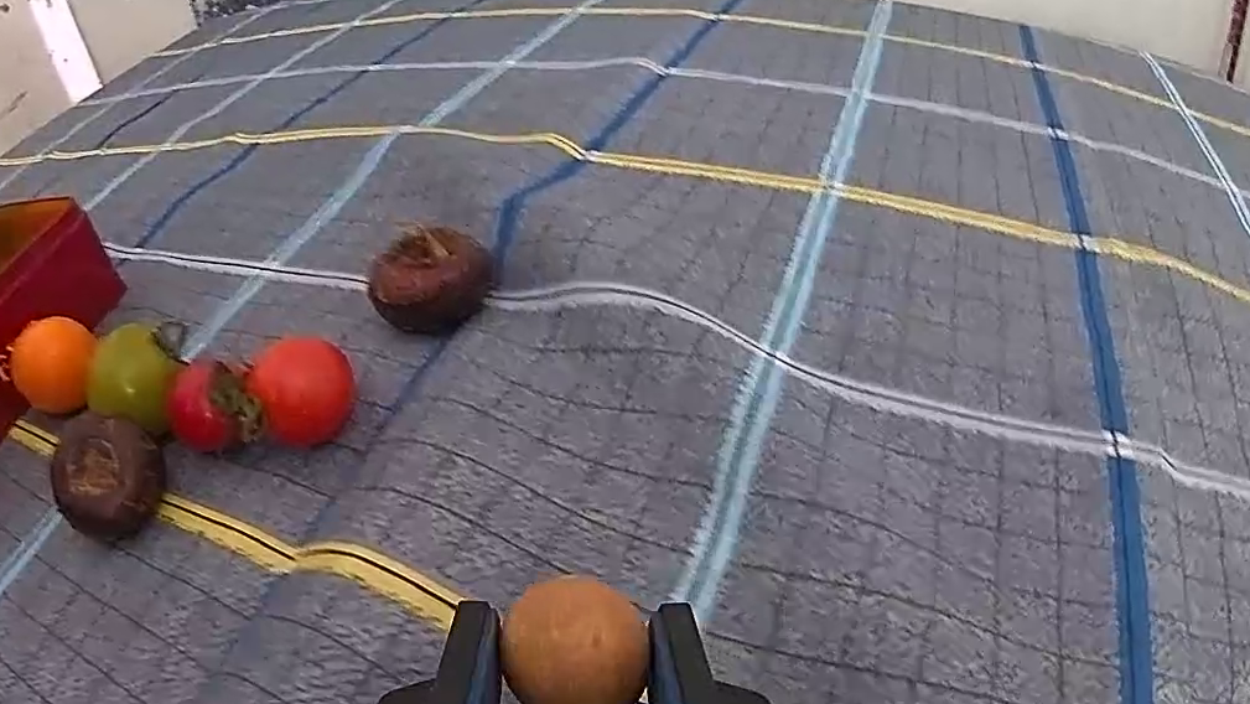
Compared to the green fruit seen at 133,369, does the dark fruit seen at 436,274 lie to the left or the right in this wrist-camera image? Right
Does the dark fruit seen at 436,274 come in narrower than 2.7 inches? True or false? True
